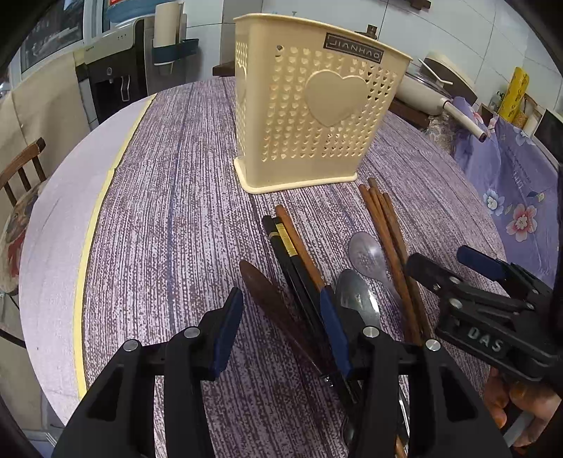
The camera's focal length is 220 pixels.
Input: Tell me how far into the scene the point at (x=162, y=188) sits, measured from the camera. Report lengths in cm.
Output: approximately 19.0 centimetres
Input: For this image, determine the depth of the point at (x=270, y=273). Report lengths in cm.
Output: approximately 15.5 centimetres
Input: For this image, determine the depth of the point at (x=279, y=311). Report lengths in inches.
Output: approximately 5.2 inches
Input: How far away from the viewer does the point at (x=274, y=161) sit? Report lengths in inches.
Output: approximately 7.0 inches
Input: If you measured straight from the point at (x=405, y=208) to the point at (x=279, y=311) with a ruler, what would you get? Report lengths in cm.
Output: approximately 19.0 centimetres
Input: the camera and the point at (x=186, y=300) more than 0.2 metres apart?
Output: no
